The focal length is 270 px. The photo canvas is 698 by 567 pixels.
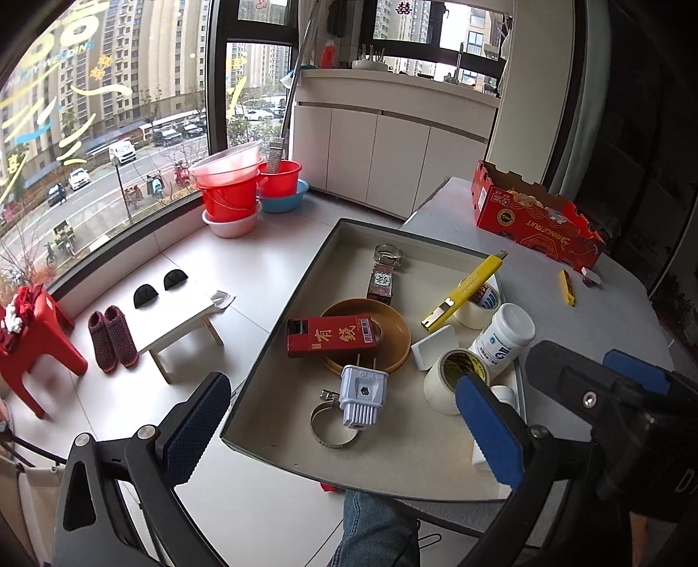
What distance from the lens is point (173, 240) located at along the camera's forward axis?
122.3 cm

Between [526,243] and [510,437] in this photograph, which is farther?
[526,243]

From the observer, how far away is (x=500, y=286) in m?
0.270

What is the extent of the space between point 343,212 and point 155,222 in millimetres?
1069

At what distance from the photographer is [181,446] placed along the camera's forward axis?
0.062 metres

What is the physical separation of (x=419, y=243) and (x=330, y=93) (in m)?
1.371

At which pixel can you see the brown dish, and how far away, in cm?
(393, 325), 24.2 cm

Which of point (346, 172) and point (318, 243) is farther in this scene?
point (346, 172)

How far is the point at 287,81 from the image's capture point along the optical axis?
1.180 meters

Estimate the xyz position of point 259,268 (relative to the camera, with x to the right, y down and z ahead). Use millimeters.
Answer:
(-365, -133, 1142)

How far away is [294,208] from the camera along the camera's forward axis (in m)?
1.530

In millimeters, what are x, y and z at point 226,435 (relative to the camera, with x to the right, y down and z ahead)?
(-71, 84, 138)

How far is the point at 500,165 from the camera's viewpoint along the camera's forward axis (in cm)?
87.9

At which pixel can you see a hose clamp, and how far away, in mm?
(332, 429), 177 mm

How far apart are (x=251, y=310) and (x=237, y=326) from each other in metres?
0.090

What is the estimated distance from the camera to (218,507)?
0.478 metres

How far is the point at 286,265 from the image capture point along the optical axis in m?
1.170

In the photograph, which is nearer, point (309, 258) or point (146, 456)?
point (146, 456)

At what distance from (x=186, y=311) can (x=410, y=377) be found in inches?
27.29
